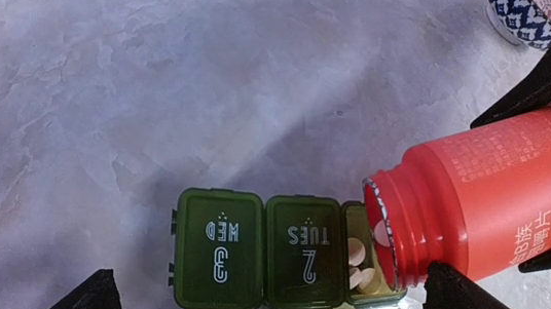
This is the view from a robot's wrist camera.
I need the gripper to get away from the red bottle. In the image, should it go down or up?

down

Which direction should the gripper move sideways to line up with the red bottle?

right

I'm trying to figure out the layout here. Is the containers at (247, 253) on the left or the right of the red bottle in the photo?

left

